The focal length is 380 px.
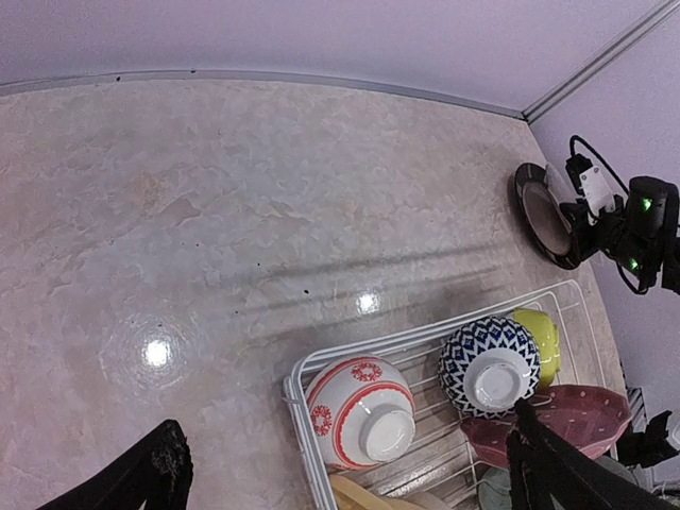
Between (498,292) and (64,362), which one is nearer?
(64,362)

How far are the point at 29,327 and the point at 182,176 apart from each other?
8.74 inches

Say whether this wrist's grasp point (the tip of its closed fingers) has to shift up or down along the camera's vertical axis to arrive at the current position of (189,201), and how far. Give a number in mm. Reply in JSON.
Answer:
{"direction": "up", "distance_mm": 108}

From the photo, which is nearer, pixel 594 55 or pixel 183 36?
pixel 183 36

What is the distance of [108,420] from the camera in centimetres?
26.1

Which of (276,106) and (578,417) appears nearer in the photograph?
(578,417)

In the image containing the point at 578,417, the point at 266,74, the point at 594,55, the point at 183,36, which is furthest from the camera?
the point at 594,55

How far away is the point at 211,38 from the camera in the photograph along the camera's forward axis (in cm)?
41.2

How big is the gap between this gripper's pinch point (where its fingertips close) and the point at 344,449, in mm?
206

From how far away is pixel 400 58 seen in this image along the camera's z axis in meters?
0.56

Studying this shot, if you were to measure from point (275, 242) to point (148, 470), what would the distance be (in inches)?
13.06

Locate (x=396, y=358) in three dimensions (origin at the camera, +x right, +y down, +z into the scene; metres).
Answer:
(0.063, 0.115, 0.409)

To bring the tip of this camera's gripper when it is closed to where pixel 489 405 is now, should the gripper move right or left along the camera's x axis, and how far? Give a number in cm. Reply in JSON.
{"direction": "right", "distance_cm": 14.1}

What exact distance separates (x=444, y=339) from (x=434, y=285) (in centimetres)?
7.1

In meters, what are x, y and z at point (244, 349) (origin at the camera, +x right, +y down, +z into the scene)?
(-0.091, 0.088, 0.341)

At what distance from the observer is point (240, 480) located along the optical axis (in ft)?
0.96

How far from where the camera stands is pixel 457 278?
493 millimetres

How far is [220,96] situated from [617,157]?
0.81 meters

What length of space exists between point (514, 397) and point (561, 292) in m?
0.38

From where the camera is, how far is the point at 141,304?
312 millimetres

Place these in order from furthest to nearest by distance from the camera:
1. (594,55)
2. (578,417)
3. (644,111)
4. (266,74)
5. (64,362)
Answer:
1. (594,55)
2. (644,111)
3. (266,74)
4. (578,417)
5. (64,362)

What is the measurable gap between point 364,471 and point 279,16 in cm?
54.6

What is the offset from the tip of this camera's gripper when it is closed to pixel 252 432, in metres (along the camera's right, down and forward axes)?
(-0.083, 0.112, 0.220)

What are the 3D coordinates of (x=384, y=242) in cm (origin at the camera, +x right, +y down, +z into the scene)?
(5.3, -1.6, 45.9)

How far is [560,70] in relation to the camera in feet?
2.22

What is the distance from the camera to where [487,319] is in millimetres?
367

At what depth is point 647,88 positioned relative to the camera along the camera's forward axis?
22.12 inches
